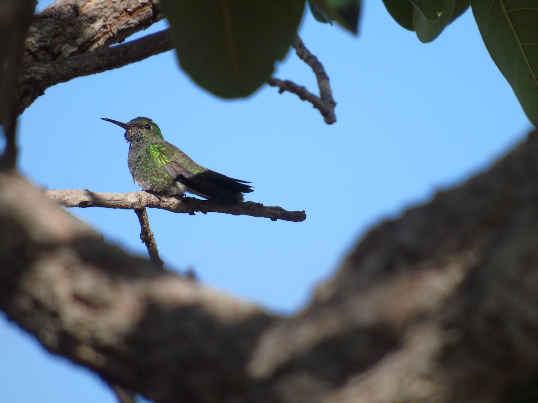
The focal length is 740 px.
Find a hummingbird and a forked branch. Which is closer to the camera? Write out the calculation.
Hummingbird: at (173, 166), depth ≈ 44.0 cm
Forked branch: at (303, 92), depth ≈ 32.4 cm
Comparison: 32.4 < 44.0
Closer: forked branch
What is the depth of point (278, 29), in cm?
24.1
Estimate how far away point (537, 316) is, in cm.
19.4
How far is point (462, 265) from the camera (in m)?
0.197
